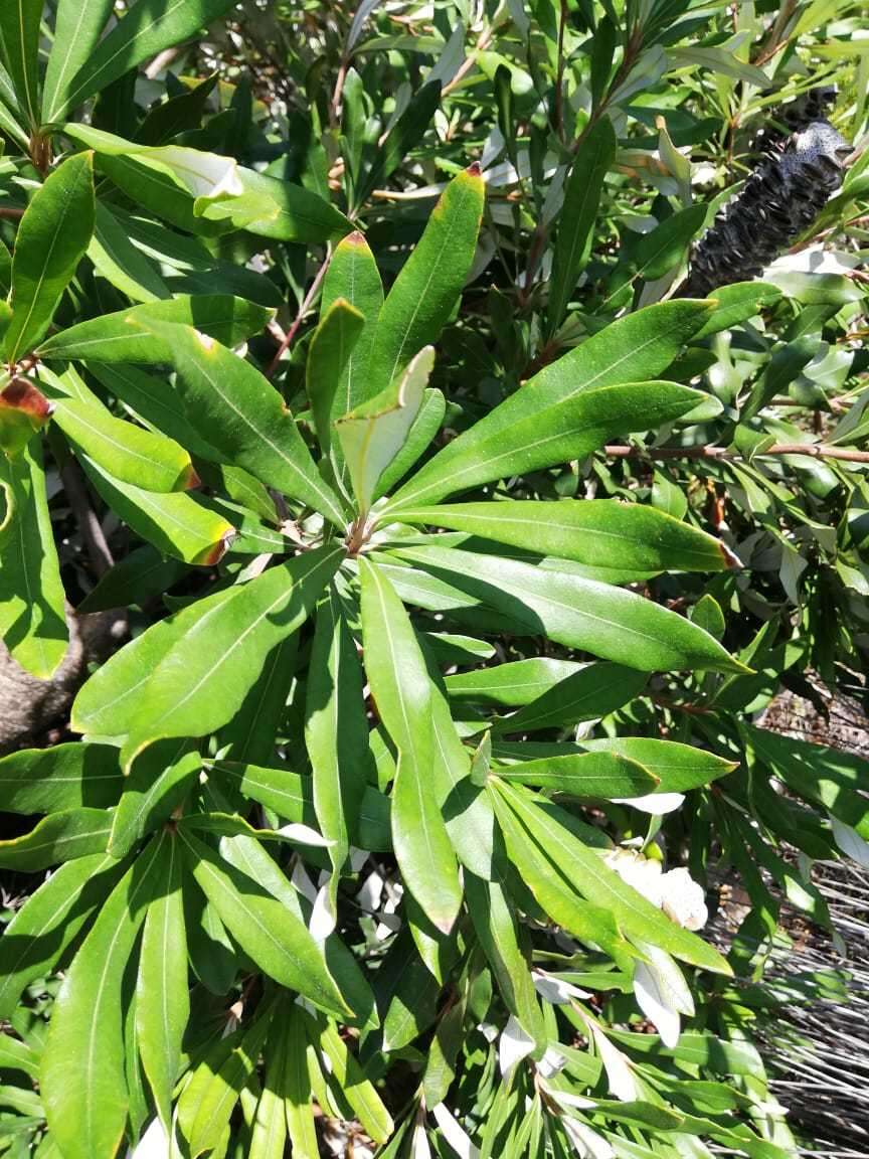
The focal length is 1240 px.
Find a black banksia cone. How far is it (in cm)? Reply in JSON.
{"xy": [771, 198], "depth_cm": 53.9}
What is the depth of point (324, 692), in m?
0.419
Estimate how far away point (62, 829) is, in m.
0.428
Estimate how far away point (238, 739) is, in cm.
44.9
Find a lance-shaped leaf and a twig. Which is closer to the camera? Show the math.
Lance-shaped leaf: pixel (411, 744), depth ≈ 39.1 cm
Twig: pixel (299, 317), depth ≈ 57.5 cm
Depths: 39.1 < 57.5
Closer to the camera: lance-shaped leaf
